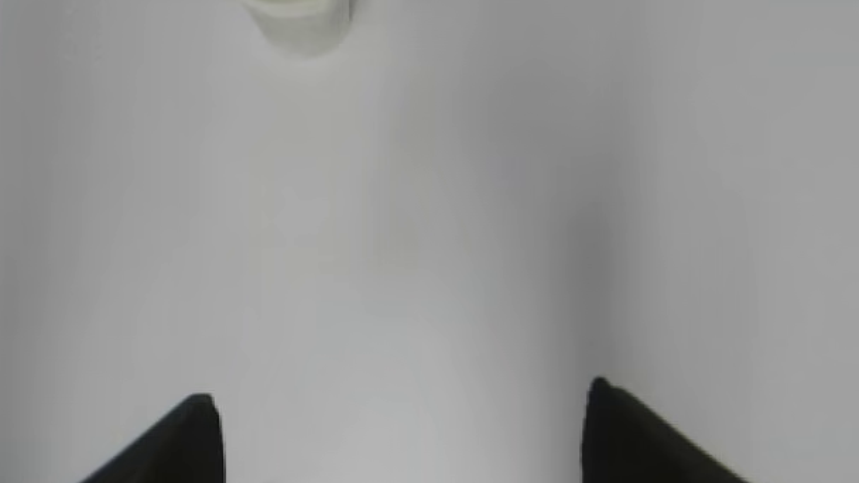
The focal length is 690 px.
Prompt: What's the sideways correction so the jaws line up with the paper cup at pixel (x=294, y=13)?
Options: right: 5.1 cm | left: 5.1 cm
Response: left: 5.1 cm

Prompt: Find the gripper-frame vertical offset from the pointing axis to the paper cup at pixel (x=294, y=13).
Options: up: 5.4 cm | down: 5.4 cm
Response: up: 5.4 cm

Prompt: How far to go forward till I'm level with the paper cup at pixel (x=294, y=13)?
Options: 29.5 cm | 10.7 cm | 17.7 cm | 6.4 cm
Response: 29.5 cm

